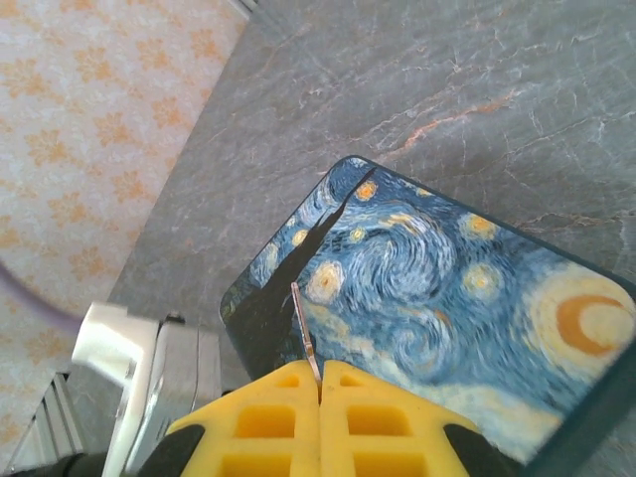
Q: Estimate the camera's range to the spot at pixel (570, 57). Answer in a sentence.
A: The camera is separated from the spot at pixel (570, 57) by 9.8 inches.
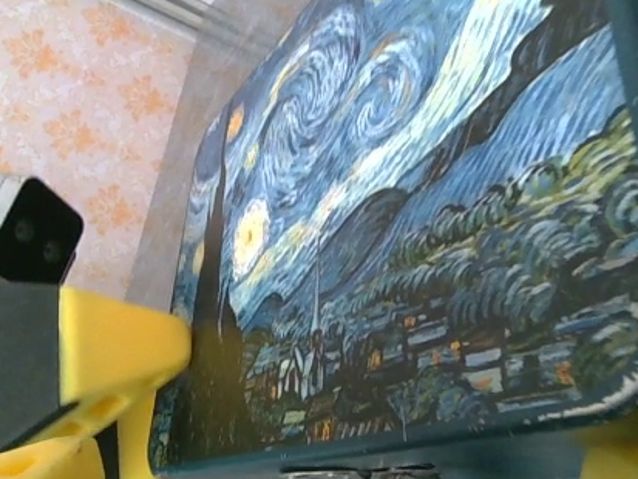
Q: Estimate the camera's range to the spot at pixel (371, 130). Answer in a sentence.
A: The camera is separated from the spot at pixel (371, 130) by 4.9 inches.
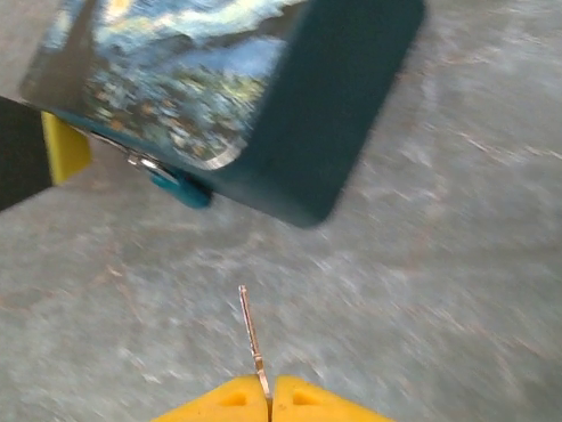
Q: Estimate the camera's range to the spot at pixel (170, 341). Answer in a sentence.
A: The camera is separated from the spot at pixel (170, 341) by 8.9 inches.
